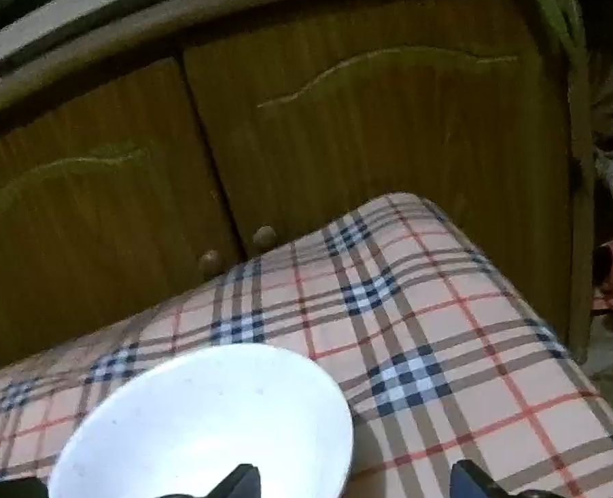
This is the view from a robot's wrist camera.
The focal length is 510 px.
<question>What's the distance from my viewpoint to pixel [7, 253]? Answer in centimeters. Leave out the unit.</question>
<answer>50.1</answer>
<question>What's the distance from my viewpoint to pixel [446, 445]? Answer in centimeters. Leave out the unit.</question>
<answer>21.7</answer>
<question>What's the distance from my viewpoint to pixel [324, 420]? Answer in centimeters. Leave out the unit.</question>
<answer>19.8</answer>
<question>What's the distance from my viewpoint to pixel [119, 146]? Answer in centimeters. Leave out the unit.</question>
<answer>46.9</answer>
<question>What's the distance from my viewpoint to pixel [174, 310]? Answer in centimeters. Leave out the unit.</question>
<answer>41.2</answer>
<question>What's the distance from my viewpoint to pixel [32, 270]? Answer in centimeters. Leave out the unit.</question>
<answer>51.1</answer>
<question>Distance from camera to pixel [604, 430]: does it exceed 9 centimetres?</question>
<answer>yes</answer>
